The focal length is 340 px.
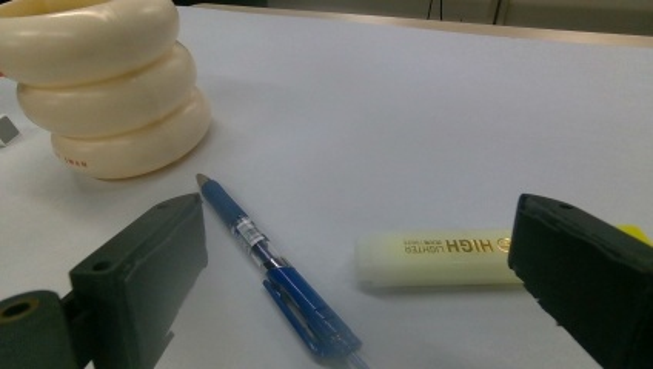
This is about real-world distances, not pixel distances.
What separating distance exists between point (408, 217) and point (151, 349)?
135 millimetres

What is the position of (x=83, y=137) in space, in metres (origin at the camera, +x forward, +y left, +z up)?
(0.191, 0.139, 0.027)

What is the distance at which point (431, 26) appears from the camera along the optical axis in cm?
45.3

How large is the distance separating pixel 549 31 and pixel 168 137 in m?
0.447

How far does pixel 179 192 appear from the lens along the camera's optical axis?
0.665 feet

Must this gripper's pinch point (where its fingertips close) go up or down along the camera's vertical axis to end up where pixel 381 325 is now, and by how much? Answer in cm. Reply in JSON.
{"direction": "down", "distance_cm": 4.9}

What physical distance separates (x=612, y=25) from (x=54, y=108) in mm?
1574

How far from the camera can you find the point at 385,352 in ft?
0.407

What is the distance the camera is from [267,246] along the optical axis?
15.4 cm

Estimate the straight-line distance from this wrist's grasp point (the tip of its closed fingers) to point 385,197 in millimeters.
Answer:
77

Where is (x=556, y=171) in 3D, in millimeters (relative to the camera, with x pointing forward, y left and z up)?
(189, -131, 7)

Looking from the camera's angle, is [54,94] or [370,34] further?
[370,34]

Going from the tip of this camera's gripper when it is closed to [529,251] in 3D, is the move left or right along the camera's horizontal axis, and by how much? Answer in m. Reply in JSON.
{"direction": "right", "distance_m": 0.044}

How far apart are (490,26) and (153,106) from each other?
0.429 metres

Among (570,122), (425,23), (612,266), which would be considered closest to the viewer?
(612,266)

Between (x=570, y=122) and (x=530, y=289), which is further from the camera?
(x=570, y=122)

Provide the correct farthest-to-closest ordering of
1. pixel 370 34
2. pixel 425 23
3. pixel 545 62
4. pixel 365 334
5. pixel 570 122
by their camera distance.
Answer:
pixel 425 23 → pixel 370 34 → pixel 545 62 → pixel 570 122 → pixel 365 334

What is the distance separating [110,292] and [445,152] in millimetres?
194

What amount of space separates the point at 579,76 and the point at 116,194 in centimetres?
35.3

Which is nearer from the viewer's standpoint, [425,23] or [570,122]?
[570,122]

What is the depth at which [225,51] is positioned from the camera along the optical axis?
380mm

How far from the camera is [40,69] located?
0.162 m

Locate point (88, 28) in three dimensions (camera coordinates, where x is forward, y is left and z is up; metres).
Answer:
(0.162, 0.115, 0.076)

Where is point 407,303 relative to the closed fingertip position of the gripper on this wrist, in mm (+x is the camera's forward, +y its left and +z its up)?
(26, -25, -43)

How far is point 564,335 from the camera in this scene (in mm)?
123

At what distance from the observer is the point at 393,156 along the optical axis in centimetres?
21.1

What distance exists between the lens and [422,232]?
0.485 ft
